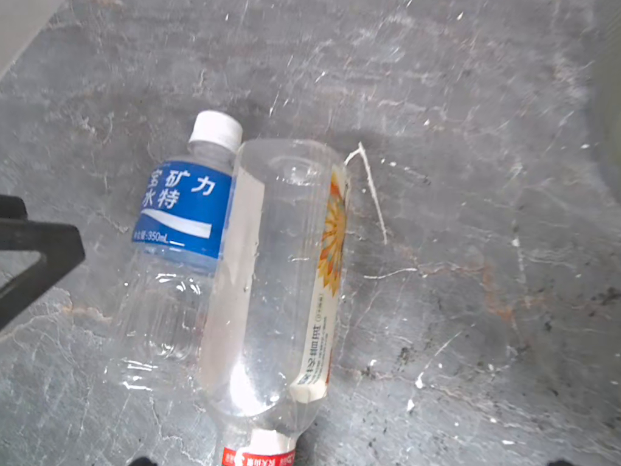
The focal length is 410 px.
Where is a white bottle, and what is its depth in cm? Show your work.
Position in the image: (266, 344)
Edges: (199, 358), (328, 374)
Apparent size = √((328 − 199)² + (374 − 358)²) = 130 px
Actual size ≈ 6.5 cm
Distance = focal length × actual size ÷ apparent size = 410 × 6.5 ÷ 130 = 20.5 cm
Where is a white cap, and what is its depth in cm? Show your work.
Position in the image: (218, 128)
Edges: (195, 124), (242, 135)
Apparent size = √((242 − 195)² + (135 − 124)²) = 48 px
Actual size ≈ 2.9 cm
Distance = focal length × actual size ÷ apparent size = 410 × 2.9 ÷ 48 = 24.8 cm
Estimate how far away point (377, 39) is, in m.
0.298
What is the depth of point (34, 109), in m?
0.368
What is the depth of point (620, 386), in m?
0.208
